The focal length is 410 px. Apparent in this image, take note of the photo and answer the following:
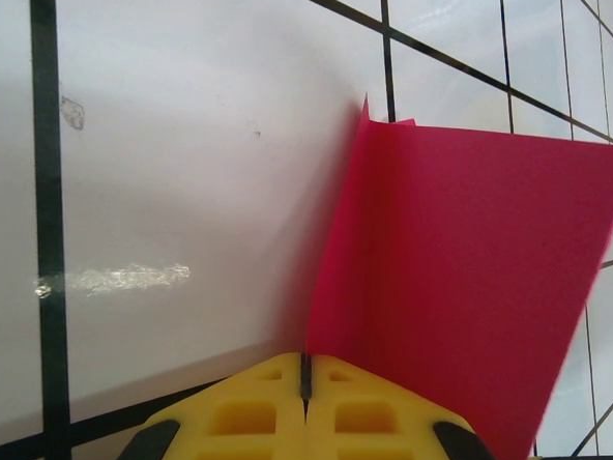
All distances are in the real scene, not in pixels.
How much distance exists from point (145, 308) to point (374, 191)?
0.225ft

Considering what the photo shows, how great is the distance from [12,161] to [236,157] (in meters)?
0.043

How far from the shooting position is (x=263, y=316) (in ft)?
0.319

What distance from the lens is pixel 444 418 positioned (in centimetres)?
6.6

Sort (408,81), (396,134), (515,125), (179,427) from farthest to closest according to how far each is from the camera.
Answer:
1. (515,125)
2. (408,81)
3. (396,134)
4. (179,427)

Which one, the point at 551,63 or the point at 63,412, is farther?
the point at 551,63

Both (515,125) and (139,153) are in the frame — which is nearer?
(139,153)

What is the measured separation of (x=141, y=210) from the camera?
79 mm

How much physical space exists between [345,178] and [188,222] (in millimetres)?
49

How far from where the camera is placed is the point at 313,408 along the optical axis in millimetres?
68

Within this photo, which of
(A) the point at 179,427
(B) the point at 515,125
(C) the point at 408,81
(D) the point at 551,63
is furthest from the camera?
(D) the point at 551,63

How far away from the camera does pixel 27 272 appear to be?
66mm

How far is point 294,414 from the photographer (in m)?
0.067

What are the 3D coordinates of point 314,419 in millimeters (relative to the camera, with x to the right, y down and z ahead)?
(1, 30, 65)

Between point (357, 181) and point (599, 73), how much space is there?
32.8cm

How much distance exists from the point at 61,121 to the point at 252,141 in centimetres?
4.0

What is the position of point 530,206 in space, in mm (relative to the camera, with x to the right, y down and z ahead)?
(48, -5, 87)

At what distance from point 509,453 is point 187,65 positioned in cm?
11.0

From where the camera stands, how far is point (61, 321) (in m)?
0.069

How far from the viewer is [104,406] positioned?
7.3 centimetres

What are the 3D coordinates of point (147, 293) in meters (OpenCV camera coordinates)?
(-0.031, 0.012, 0.079)

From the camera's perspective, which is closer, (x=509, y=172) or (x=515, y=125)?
(x=509, y=172)

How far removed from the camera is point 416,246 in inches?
4.19
